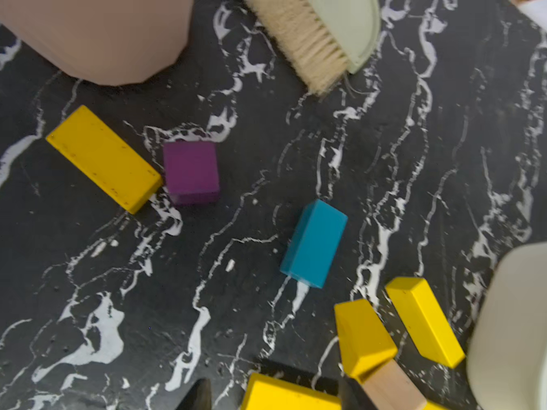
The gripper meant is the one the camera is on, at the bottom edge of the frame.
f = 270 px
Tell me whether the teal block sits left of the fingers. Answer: nope
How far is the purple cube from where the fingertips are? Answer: 0.120 meters
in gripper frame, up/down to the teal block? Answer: 0.004 meters up
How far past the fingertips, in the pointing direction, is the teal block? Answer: 0.095 meters
